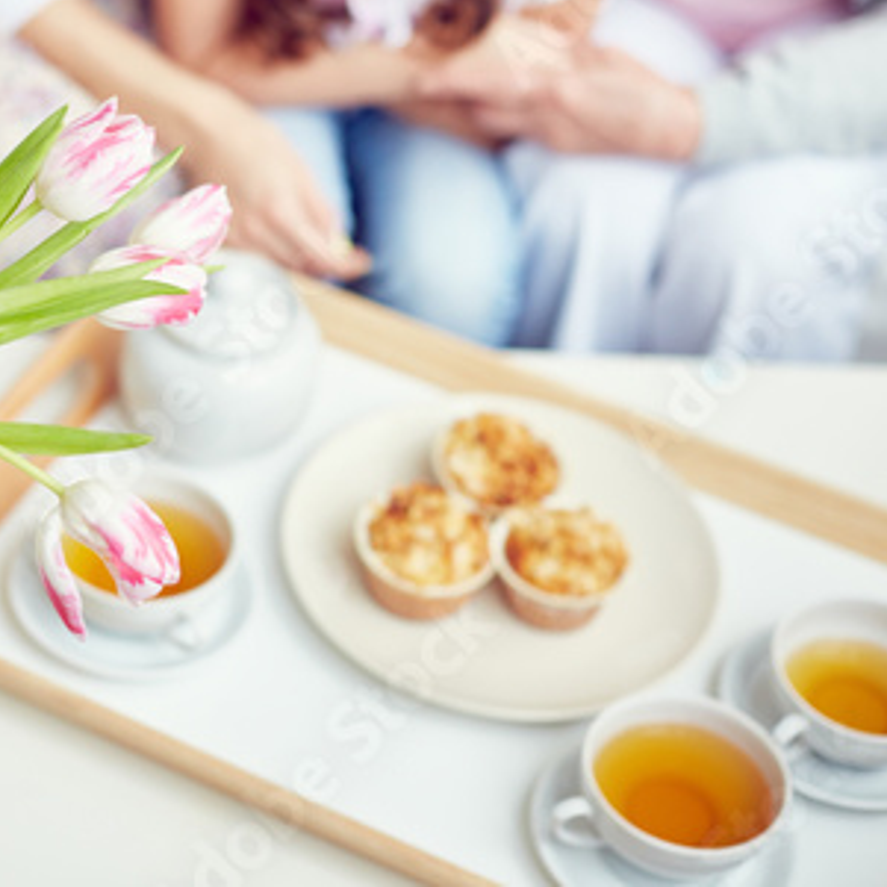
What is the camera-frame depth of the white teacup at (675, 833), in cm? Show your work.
Edge pixels: (556, 803), (789, 803)
Actual size across the line of sight ≈ 13.8 cm
Size in pixels = 789 - 556 = 233 px
Focal length ≈ 1650 px
Distance = focal length * actual size / size in pixels = 1650 * 13.8 / 233 = 97.7 cm
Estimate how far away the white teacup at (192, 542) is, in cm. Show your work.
Edge pixels: (65, 548), (236, 548)
Actual size across the line of sight ≈ 11.1 cm
Size in pixels = 236 - 65 = 171 px
Distance = focal length * actual size / size in pixels = 1650 * 11.1 / 171 = 107.1 cm
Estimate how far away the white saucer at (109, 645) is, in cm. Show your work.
Edge pixels: (7, 597), (251, 607)
Actual size across the line of sight ≈ 15.9 cm
Size in pixels = sqrt((251 - 7)^2 + (607 - 597)^2) = 244 px
Distance = focal length * actual size / size in pixels = 1650 * 15.9 / 244 = 107.5 cm
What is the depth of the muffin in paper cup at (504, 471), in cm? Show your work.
Edge pixels: (431, 464), (560, 464)
Actual size across the line of sight ≈ 9.3 cm
Size in pixels = 560 - 431 = 129 px
Distance = focal length * actual size / size in pixels = 1650 * 9.3 / 129 = 119.0 cm
